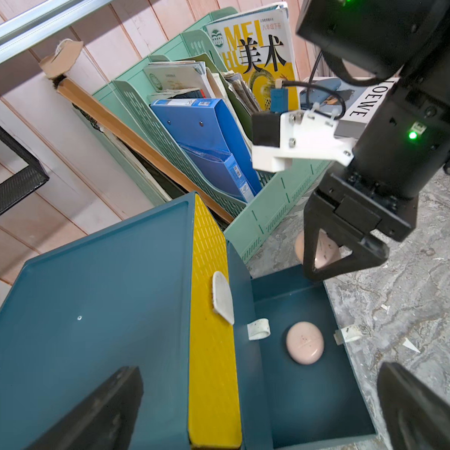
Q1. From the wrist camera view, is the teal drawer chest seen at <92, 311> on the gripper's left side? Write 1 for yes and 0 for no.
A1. 1

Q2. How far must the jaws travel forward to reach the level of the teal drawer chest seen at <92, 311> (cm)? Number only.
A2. 8.2

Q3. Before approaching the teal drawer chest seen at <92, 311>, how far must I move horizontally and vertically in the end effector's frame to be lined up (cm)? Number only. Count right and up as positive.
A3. -12.6, -5.0

